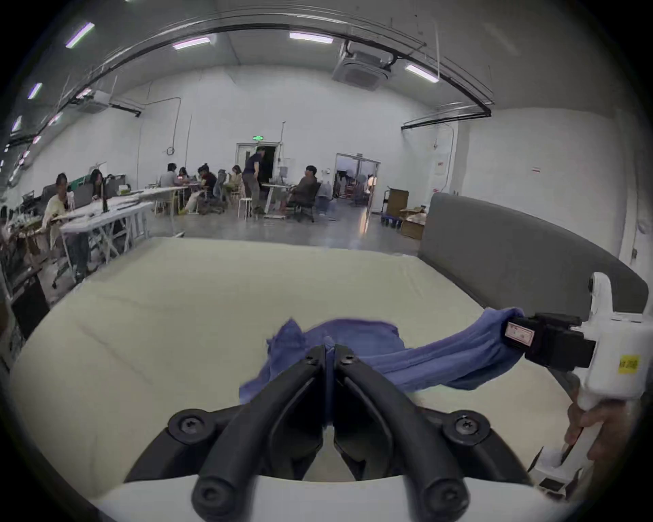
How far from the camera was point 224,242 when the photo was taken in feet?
3.583

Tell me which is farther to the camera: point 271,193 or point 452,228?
point 271,193

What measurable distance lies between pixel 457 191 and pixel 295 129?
6482 millimetres

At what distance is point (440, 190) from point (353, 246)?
5868 millimetres

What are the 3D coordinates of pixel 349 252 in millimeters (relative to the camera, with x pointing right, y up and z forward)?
(143, 56, 1217)

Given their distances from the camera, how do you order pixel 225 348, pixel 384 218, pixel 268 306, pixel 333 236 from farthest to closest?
pixel 384 218 > pixel 333 236 > pixel 268 306 > pixel 225 348

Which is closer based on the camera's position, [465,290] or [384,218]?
[465,290]

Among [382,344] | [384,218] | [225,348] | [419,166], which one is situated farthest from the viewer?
[419,166]

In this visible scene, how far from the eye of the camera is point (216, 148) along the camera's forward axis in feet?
17.152

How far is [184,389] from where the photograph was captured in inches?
10.80

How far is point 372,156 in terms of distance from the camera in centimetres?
640.9

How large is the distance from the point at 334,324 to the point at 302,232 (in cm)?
306.4

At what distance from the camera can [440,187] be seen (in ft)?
21.386

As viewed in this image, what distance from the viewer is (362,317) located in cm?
62.4

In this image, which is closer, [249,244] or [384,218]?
[249,244]

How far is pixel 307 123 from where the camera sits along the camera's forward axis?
555.4cm

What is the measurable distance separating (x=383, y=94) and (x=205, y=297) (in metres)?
8.447

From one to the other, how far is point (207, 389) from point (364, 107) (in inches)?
317.49

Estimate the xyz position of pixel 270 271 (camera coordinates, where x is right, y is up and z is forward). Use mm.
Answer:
(-251, -43, 845)

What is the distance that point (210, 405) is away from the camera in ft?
0.876

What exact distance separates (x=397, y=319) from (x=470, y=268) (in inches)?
24.03

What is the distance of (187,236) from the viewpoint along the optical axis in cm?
246.0

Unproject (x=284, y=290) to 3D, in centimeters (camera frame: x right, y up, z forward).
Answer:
(-16.2, -10.8, 71.7)
